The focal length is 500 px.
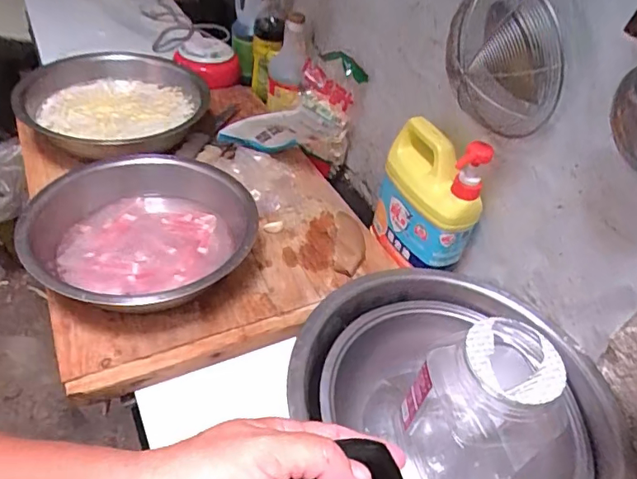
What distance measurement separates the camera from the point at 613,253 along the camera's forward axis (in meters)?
0.48

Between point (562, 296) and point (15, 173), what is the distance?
129.8 centimetres

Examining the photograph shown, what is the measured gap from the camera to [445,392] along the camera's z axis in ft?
1.70

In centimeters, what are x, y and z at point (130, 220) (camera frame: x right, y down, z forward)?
(-24.0, -2.4, 64.4)

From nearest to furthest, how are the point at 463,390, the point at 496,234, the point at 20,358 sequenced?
the point at 463,390, the point at 496,234, the point at 20,358

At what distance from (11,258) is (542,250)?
1612 mm

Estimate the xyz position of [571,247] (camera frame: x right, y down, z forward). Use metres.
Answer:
(0.261, 0.008, 0.521)

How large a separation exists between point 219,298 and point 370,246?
0.25m

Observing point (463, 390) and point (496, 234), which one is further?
point (496, 234)

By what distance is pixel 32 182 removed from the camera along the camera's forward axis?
2.503 feet

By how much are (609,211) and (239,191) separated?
433 millimetres

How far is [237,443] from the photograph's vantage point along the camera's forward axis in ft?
0.74

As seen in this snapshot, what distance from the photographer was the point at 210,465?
0.22 m

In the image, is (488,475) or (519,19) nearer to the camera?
(519,19)

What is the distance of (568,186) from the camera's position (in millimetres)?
505

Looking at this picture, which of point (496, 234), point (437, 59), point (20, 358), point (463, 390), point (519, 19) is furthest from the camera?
point (20, 358)

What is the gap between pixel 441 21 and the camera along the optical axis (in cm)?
64.0

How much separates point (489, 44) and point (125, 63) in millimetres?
675

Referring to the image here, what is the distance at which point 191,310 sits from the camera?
586 millimetres

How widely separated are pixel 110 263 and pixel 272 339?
0.694ft

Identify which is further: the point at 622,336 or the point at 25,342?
the point at 25,342

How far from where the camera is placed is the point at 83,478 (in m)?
0.22

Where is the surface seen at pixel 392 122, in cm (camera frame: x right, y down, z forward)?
(11.3, -17.9, 77.1)
